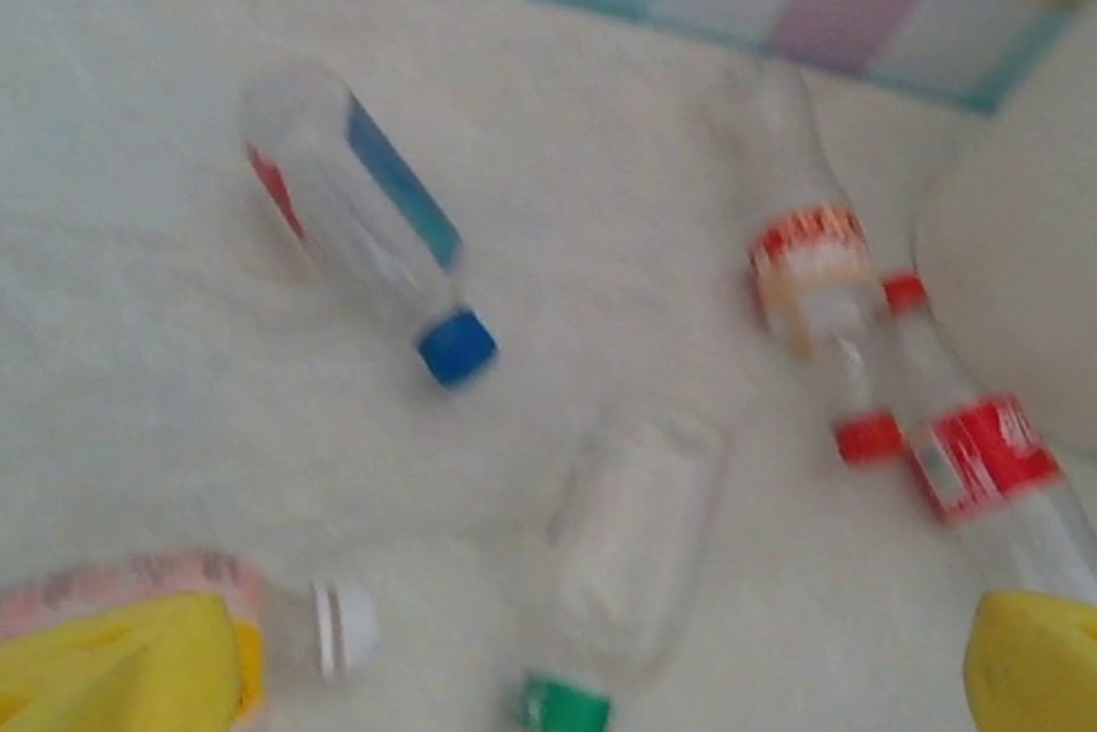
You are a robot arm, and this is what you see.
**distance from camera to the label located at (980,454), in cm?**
41.2 cm

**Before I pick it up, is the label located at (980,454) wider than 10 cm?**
No

